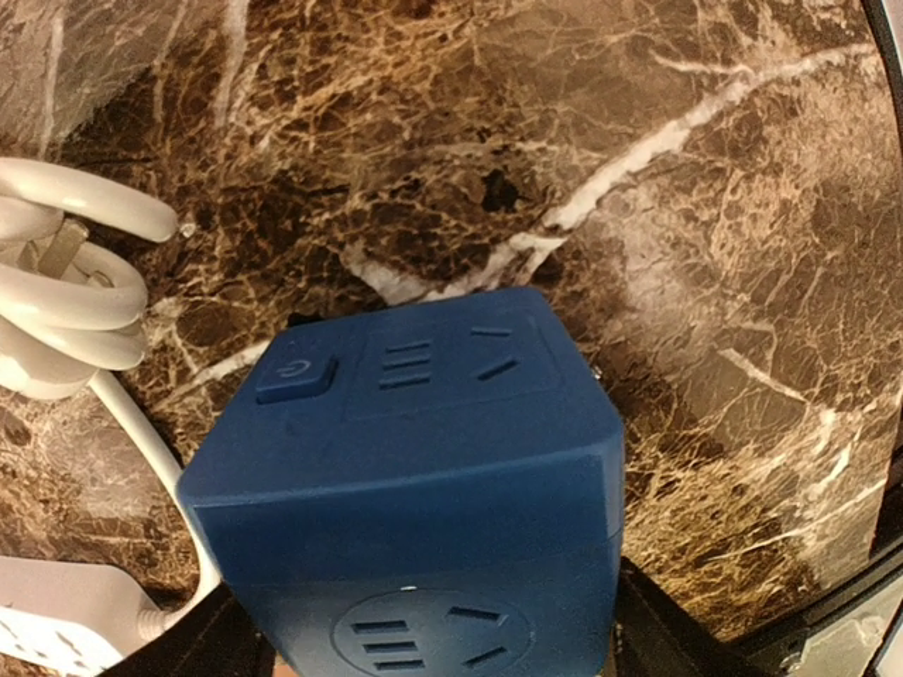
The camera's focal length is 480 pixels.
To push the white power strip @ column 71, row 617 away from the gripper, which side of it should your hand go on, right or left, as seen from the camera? right
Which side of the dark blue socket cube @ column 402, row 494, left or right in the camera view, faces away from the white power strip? right
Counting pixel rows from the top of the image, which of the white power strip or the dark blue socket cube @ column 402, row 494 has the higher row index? the white power strip
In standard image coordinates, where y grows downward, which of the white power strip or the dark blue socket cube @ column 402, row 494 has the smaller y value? the dark blue socket cube
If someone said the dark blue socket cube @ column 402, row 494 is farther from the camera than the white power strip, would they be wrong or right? wrong
